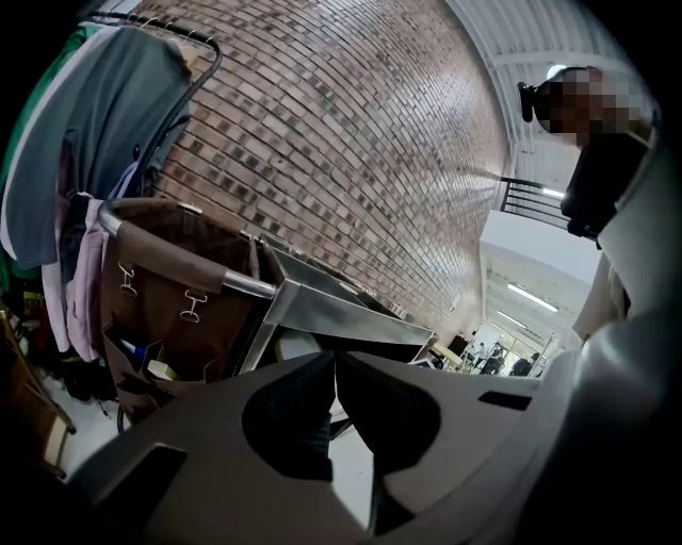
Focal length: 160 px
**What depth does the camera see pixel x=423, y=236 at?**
1.209 m

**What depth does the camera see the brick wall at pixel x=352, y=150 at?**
0.684 m

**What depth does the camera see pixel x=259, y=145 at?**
0.503 m

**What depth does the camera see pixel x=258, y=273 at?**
0.260 m

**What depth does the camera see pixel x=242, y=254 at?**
0.533 m

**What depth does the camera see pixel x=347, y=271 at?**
0.948 m

